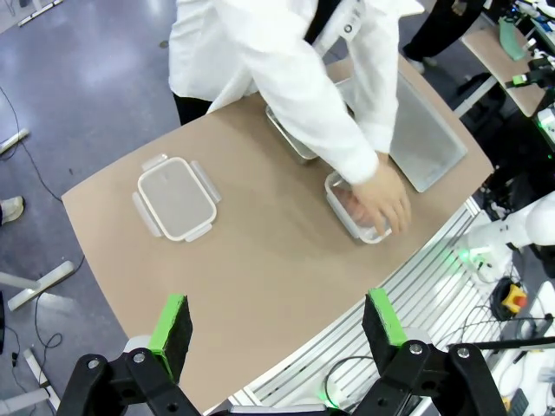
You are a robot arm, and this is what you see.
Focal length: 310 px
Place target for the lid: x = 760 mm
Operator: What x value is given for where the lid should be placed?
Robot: The lid should be placed at x = 760 mm.
Operator: Is the brown table at [259, 268] farther from the camera than the emergency-stop button at [513, 299]?
Robot: No.
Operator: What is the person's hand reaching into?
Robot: A clear container
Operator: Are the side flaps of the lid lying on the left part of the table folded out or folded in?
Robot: Folded out
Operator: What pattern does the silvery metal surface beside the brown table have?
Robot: Parallel straight lines or grooves
